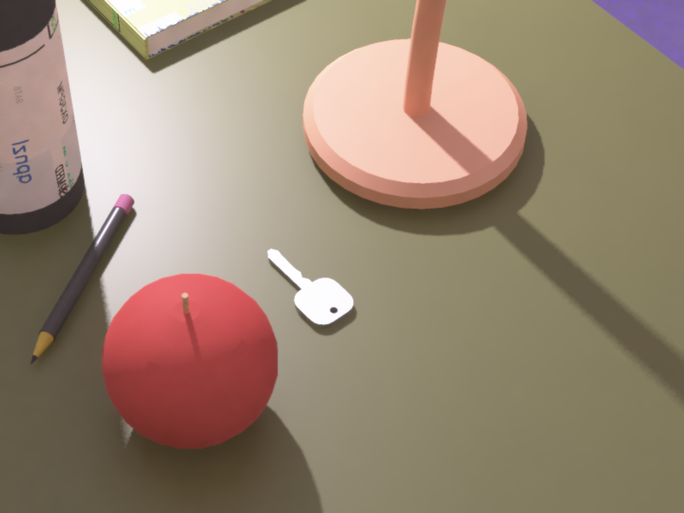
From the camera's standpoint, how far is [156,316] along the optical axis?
1.891 ft

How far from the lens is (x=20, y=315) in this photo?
0.66m

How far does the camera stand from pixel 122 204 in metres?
0.69

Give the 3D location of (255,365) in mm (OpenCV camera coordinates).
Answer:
(-35, 44, 580)

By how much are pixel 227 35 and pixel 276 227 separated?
0.466ft

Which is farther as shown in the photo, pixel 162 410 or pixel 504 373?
pixel 504 373

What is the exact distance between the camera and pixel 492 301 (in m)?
0.67

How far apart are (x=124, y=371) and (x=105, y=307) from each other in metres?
0.09

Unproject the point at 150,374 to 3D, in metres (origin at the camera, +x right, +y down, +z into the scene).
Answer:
(-0.076, 0.047, 0.569)

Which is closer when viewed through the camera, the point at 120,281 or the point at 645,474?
the point at 645,474

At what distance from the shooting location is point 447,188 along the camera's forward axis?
27.37 inches

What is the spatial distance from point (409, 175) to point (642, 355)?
0.460ft

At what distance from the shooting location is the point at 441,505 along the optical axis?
0.60m

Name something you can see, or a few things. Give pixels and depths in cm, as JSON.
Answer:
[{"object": "pen", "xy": [83, 274], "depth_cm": 66.5}]

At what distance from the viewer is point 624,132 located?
2.443 ft

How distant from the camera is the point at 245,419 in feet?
1.93

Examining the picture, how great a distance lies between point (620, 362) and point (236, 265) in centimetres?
18.4

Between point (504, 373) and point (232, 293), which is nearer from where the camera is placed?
point (232, 293)
